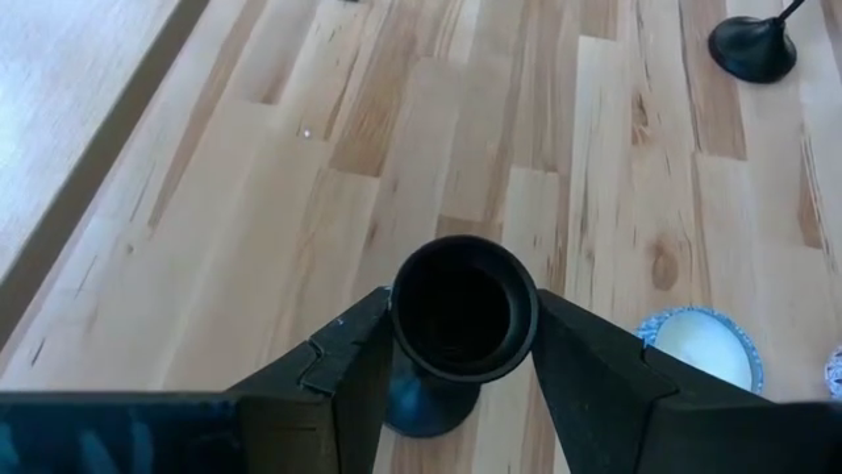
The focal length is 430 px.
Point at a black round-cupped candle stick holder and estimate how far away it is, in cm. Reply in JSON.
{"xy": [463, 300], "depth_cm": 11.0}
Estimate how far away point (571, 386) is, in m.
0.081
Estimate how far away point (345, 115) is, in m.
0.318
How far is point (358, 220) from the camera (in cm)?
28.5
